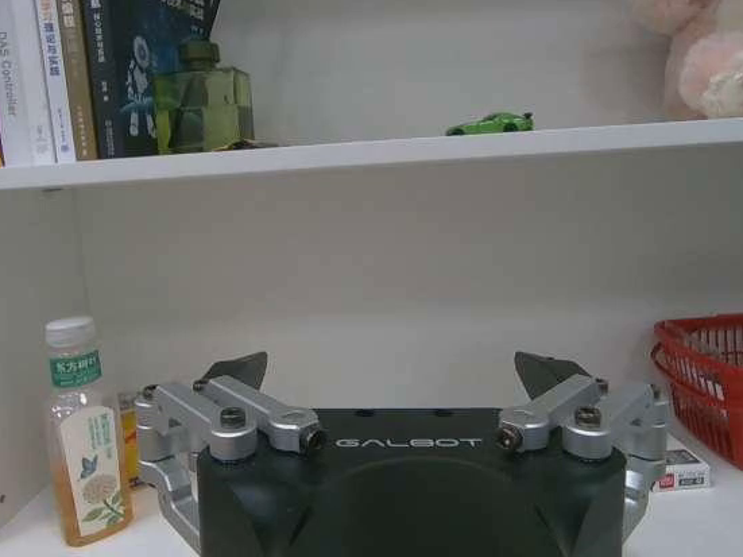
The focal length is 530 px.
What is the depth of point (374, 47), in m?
0.640
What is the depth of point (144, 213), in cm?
67.4
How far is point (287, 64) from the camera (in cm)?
64.6
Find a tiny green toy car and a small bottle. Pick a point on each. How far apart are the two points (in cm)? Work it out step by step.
Tiny green toy car: pixel (502, 122), depth ≈ 49.1 cm
Small bottle: pixel (85, 438), depth ≈ 47.4 cm
Difference across the image ≈ 47.6 cm
Depth difference = 49.1 - 47.4 = 1.7 cm
Total distance = sqrt(difference across the image^2 + depth difference^2) = sqrt(47.6^2 + 1.7^2) = 47.6 cm
